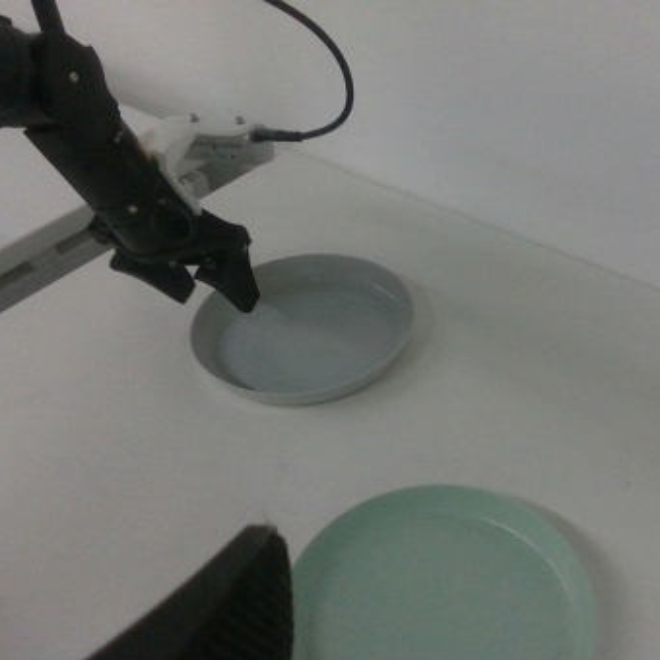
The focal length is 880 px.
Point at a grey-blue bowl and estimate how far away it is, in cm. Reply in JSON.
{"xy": [303, 332], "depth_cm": 73.5}
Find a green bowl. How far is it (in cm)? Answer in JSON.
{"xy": [447, 581], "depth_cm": 53.6}
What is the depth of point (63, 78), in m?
0.535
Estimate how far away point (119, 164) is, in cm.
58.5
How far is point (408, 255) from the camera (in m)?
0.813
